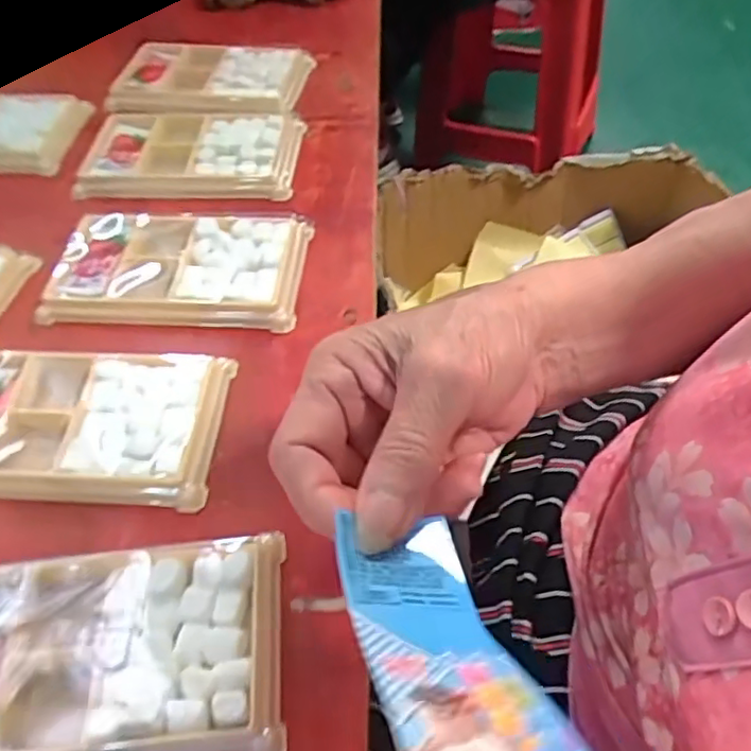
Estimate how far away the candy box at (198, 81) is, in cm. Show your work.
Opposite edges: (114, 80), (307, 80)
Real size ≈ 13.5 cm
Size in pixels = 307 − 114 = 193 px
Focal length ≈ 660 px
Distance = focal length × real size / size in pixels = 660 × 13.5 / 193 = 46.2 cm
